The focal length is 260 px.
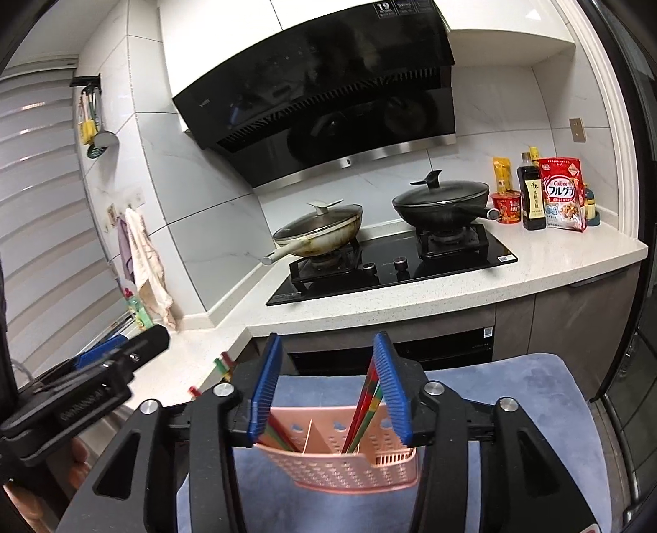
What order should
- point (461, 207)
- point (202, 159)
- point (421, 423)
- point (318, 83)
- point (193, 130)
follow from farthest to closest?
point (202, 159), point (193, 130), point (318, 83), point (461, 207), point (421, 423)

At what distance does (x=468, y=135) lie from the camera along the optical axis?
858mm

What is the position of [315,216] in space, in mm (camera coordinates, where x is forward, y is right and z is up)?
(865, -42, 170)

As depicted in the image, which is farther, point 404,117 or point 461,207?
point 404,117

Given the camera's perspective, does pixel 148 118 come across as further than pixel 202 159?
No

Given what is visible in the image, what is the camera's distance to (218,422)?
0.206 ft

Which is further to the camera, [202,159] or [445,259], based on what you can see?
[202,159]

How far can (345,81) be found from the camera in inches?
24.33

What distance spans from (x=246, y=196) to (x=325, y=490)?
1096mm

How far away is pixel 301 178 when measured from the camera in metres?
1.048

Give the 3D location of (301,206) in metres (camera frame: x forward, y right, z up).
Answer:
(1.158, -0.123, 0.272)

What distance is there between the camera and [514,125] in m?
0.772

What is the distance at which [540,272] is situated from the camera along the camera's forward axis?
1.567 ft

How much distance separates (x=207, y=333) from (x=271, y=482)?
0.548 meters

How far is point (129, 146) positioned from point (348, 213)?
0.765 meters

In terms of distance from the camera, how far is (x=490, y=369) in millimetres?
382

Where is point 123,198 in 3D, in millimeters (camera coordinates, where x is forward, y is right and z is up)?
(654, -692, 240)

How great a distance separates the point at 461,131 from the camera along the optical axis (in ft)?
2.822

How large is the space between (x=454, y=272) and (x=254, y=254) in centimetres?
79.2

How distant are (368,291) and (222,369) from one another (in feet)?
1.580

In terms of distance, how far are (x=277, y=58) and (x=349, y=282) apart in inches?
28.24

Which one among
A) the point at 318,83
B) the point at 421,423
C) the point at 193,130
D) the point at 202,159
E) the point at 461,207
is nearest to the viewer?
the point at 421,423

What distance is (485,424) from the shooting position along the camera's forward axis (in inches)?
2.44
